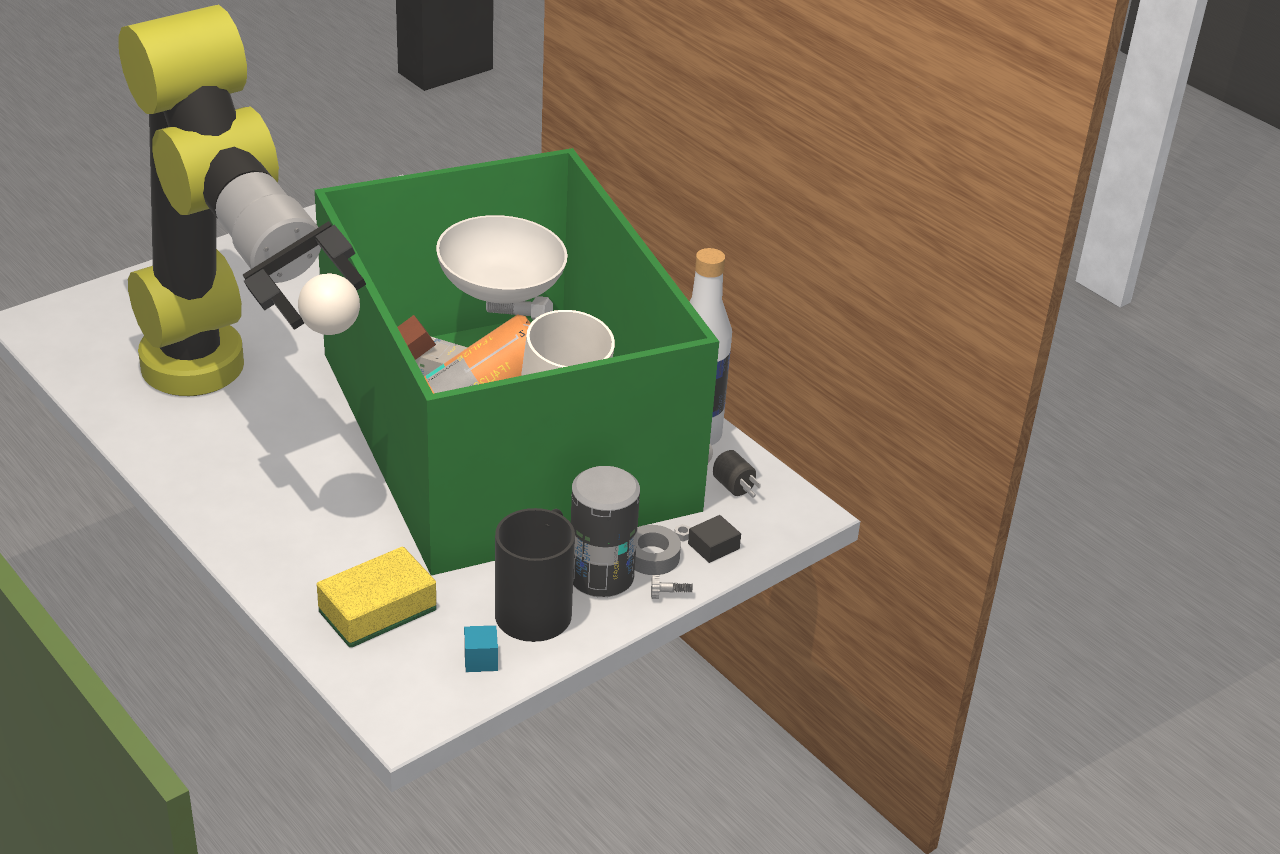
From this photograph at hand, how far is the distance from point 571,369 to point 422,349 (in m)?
0.335

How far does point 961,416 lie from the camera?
2.168 metres

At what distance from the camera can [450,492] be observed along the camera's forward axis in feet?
6.012

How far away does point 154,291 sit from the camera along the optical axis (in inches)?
79.73

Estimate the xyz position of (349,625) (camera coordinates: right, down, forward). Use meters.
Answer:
(-0.275, 0.188, 1.783)

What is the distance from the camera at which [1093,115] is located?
1859 mm

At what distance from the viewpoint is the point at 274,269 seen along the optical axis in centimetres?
178.7

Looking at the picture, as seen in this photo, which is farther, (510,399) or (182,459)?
(182,459)

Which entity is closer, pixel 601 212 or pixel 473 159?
pixel 601 212

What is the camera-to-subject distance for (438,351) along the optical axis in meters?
2.104

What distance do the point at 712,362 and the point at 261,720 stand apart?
1119mm

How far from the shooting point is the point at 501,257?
2.094m

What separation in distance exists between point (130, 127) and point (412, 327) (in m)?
2.139

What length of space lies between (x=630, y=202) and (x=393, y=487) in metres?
0.718

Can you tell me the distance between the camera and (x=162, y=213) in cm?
195.5

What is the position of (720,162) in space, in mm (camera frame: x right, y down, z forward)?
(100, -330, 2351)

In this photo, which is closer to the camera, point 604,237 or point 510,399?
point 510,399
